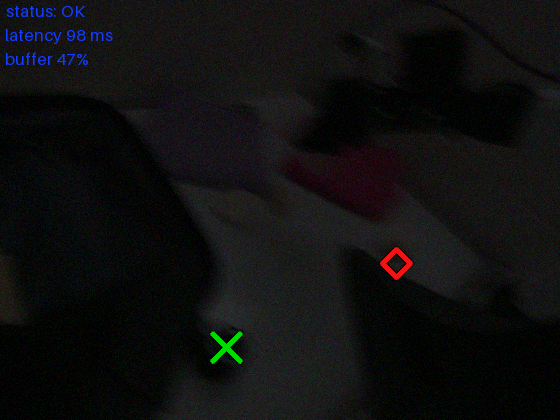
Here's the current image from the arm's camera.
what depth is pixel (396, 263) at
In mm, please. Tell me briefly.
677 millimeters from the camera.

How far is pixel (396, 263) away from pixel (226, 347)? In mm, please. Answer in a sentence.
The distance is about 400 millimeters.

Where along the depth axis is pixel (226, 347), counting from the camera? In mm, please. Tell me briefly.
Close to 414 millimeters.

